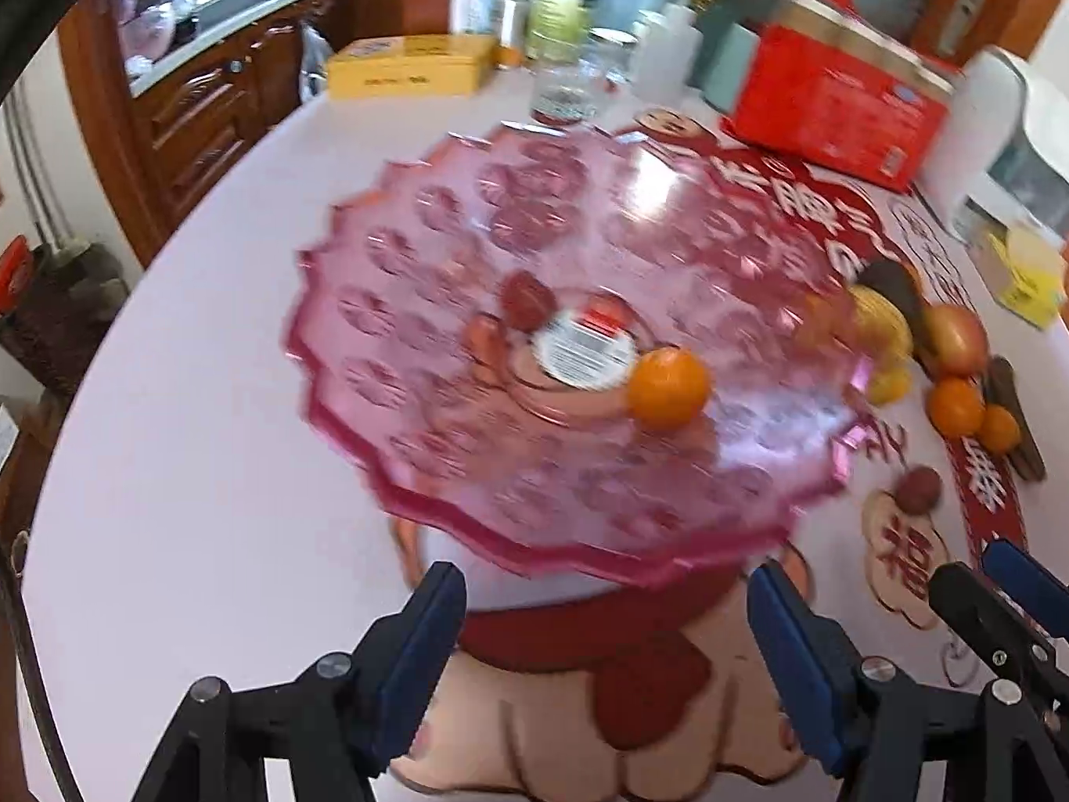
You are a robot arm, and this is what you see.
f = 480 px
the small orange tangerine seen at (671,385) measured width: 4 centimeters
